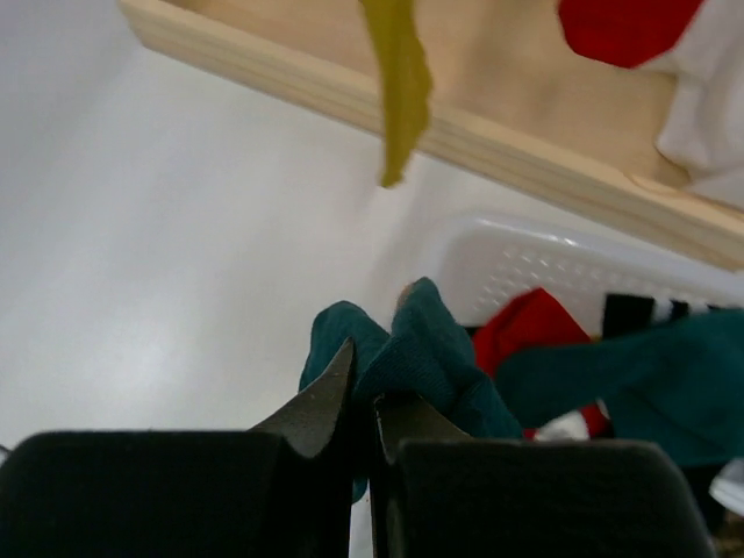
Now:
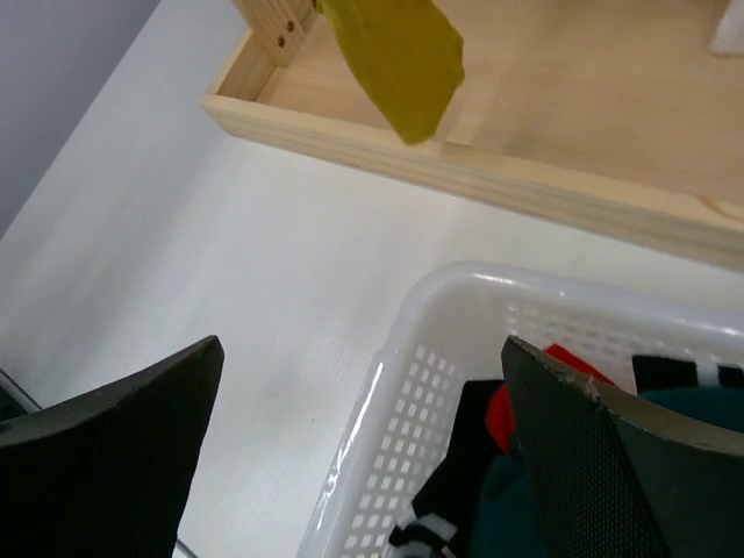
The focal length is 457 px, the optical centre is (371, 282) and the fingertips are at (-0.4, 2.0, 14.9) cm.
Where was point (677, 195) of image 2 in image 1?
[609, 169]
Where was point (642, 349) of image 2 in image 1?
[614, 288]
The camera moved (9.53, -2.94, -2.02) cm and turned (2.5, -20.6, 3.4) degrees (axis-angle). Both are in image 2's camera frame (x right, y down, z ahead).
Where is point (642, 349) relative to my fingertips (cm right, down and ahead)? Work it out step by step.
Match in image 1: (614, 288)
Lens distortion: small
Corrected for the turn = (614, 288) rotated by (-2.5, 20.6, -3.4) degrees = (890, 288)
Shift in x = 890 - 642 = 248 px
Pixels from centre = 890 - 371 = 519 px
Depth = (focal length * move right - pixels from centre * move ahead) / shift = (457 * 9.53 - 519 * (-2.02)) / 248 = (4355.21 - (-1048.38)) / 248 = 5403.59 / 248 = 21.8 cm
Right of the camera ≈ 13.1 cm
Down from the camera ≈ 3.2 cm
Offset = (right, down, depth) - fingertips = (13.1, 3.2, 21.8) - (-0.4, 2.0, 14.9) = (13.5, 1.2, 6.9) cm
Is that point where the fingertips would close? no
